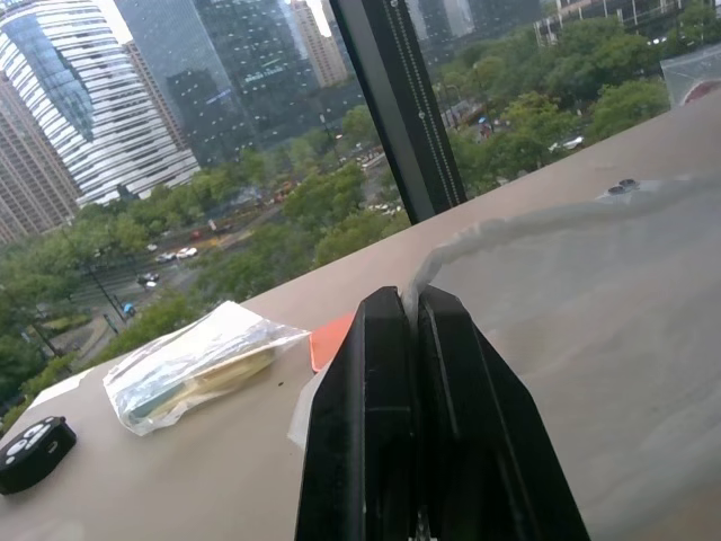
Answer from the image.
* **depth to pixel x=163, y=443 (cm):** 38
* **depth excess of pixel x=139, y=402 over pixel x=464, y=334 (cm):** 34
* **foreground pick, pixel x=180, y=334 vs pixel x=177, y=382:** pixel x=177, y=382
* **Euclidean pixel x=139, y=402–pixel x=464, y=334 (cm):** 42
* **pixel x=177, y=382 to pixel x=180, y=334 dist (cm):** 14
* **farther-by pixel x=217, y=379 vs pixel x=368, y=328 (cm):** 34
